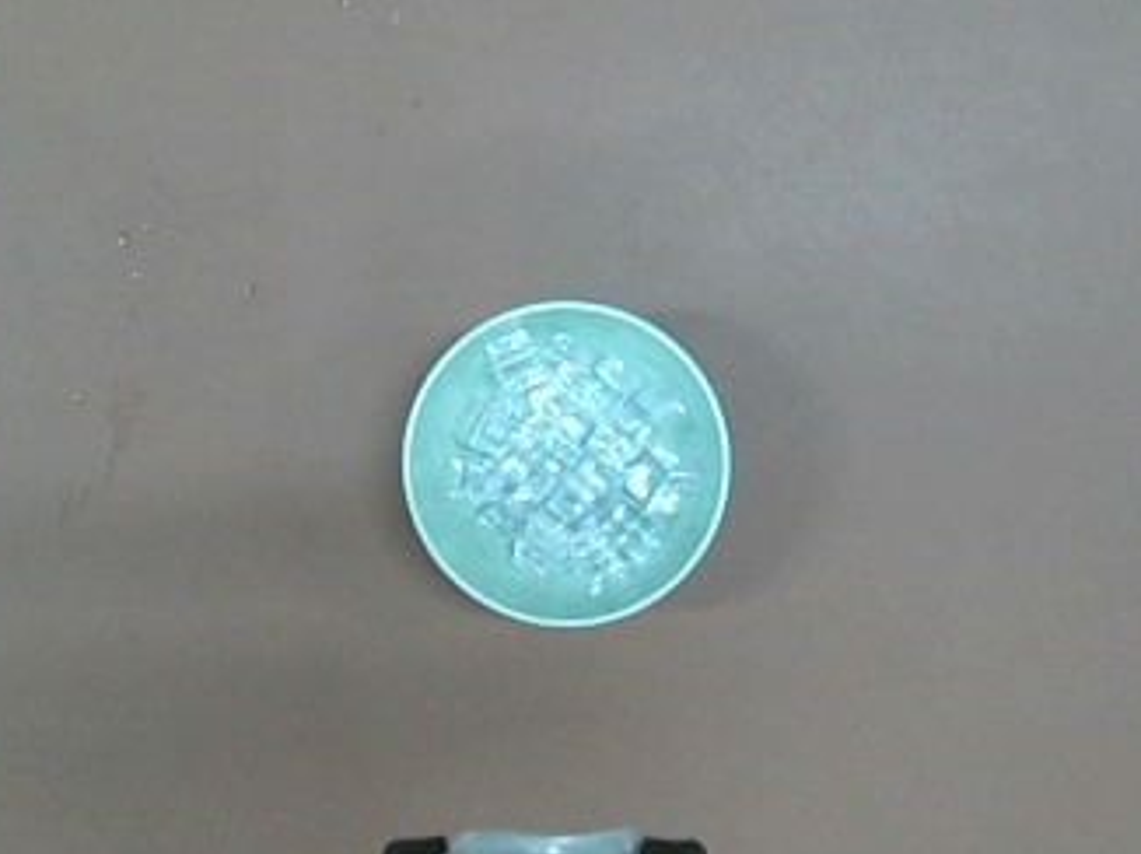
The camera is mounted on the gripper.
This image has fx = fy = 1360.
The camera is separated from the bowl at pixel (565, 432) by 58cm.
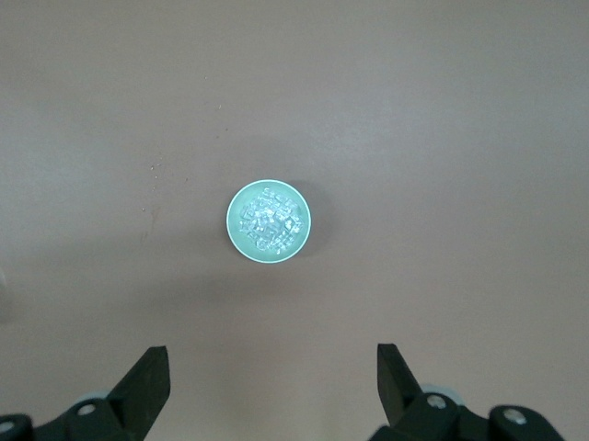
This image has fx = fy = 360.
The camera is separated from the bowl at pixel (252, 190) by 58cm.
